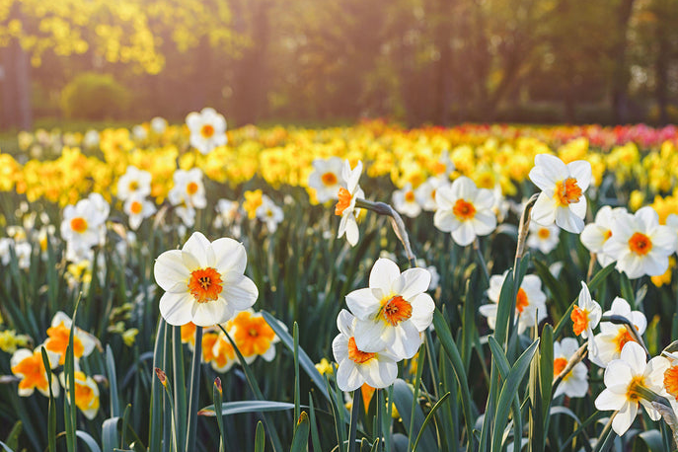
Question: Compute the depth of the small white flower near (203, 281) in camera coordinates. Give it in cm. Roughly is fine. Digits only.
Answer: 101

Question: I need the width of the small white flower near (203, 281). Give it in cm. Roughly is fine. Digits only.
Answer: 8

